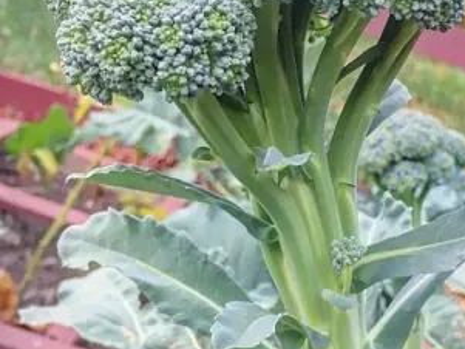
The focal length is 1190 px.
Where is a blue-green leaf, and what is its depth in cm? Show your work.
Position in the image: (175, 190)
Edge pixels: (73, 173), (275, 229)
Size in the image = √((275 − 73)² + (229 − 173)²) = 210 px
Actual size ≈ 6.9 cm
Distance = focal length × actual size ÷ size in the image = 1190 × 6.9 ÷ 210 = 39.1 cm
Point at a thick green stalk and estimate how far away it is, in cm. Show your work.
Position in the image: (365, 115)
Edge pixels: (345, 233), (397, 22)
Size in the image = √((397 − 345)² + (233 − 22)²) = 217 px
Actual size ≈ 7.4 cm
Distance = focal length × actual size ÷ size in the image = 1190 × 7.4 ÷ 217 = 40.6 cm
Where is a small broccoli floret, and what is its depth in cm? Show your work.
Position in the image: (155, 27)
Edge pixels: (61, 25), (254, 28)
Size in the image = √((254 − 61)² + (28 − 25)²) = 193 px
Actual size ≈ 5.9 cm
Distance = focal length × actual size ÷ size in the image = 1190 × 5.9 ÷ 193 = 36.4 cm
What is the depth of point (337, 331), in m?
0.414
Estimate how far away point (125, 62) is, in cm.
35.9
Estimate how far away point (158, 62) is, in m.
0.360
